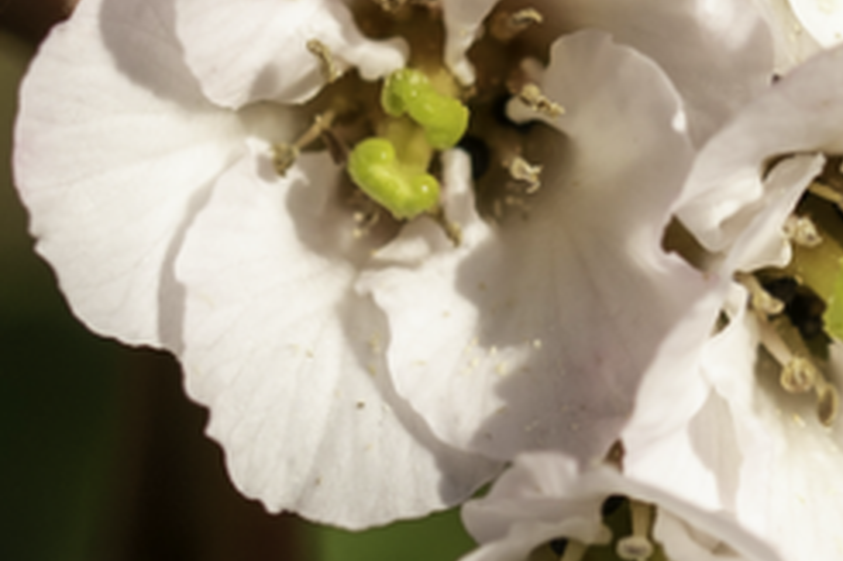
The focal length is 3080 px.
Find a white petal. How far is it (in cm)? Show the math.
Location: (555, 277)
Edges: (469, 449), (655, 70)
Size in the image = √((655 - 469)² + (449 - 70)²) = 422 px
True size ≈ 1.4 cm
Distance from the camera = focal length × true size / size in the image = 3080 × 1.4 / 422 = 10.2 cm
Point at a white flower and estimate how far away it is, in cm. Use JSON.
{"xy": [356, 163], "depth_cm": 10.4}
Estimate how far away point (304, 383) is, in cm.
10.2
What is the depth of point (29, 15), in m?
0.12
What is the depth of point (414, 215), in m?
0.10
